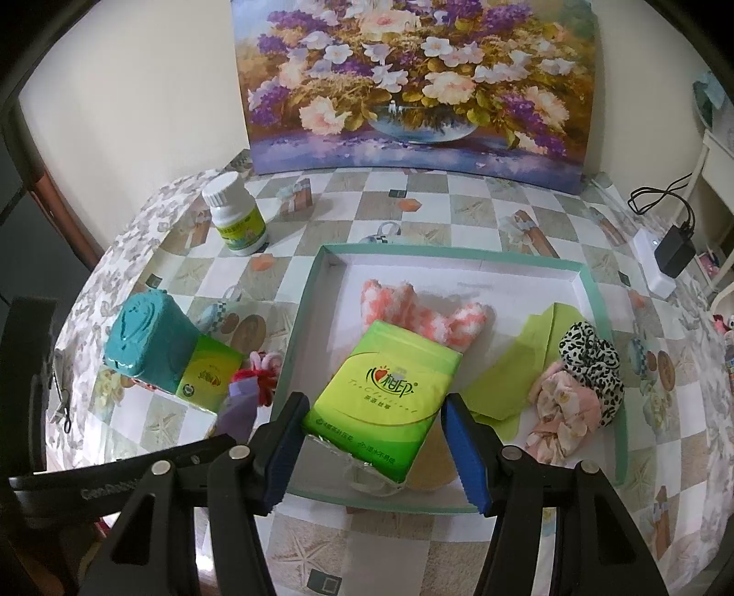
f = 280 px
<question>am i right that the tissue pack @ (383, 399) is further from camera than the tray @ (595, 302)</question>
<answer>Nope</answer>
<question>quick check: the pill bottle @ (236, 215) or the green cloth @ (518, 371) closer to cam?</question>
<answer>The green cloth is closer.</answer>
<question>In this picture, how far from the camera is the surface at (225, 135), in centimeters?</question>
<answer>I'd estimate 45.7 cm.</answer>
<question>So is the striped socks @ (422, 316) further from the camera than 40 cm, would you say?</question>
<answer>Nope</answer>
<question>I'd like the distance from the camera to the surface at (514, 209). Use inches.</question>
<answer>About 12.9 in from the camera.</answer>
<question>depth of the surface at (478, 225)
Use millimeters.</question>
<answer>It's about 317 mm away.</answer>
